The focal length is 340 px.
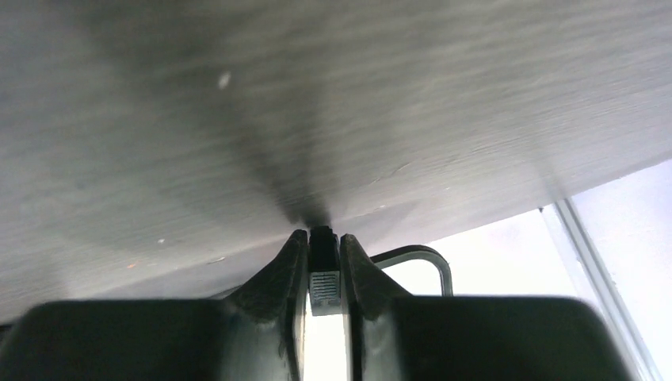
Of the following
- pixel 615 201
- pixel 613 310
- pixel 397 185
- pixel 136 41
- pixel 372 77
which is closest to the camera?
pixel 136 41

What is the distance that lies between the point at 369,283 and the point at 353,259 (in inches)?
0.74

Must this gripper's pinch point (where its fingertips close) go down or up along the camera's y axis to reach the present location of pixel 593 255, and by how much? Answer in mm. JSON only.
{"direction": "down", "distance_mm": 109}

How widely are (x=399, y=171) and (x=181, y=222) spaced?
2.79 inches

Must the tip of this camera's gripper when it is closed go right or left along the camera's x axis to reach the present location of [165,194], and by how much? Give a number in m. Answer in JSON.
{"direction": "left", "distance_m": 0.034}

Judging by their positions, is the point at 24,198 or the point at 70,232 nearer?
the point at 24,198

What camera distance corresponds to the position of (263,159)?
0.074 metres

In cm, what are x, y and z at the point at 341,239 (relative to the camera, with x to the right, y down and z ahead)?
(0.4, 1.7, 13.1)

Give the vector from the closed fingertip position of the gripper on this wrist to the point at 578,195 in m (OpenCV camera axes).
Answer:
(0.528, -0.016, 0.571)

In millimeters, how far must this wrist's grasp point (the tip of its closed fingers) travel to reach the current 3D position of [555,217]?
798

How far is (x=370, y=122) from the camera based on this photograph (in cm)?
7.3

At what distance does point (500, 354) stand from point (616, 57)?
0.084 metres

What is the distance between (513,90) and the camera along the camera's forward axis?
0.081 m

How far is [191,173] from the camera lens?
0.070m

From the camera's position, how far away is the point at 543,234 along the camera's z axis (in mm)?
770

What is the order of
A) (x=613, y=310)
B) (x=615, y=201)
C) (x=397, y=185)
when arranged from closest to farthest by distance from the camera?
1. (x=397, y=185)
2. (x=615, y=201)
3. (x=613, y=310)

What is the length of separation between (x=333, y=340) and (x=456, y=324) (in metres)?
0.689

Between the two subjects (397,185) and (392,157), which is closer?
(392,157)

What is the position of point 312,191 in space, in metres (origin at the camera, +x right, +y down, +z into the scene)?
(-0.006, -0.001, 0.107)

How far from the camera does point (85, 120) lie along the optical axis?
0.047 m

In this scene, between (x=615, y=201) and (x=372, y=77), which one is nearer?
(x=372, y=77)

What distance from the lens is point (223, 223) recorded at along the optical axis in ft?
0.366

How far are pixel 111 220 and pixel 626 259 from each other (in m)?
0.854

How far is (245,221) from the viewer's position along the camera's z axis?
0.382 ft

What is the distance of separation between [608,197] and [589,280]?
0.628 ft

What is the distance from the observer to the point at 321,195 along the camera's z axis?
114mm

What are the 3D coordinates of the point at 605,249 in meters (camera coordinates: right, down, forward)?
(0.560, 0.112, 0.695)
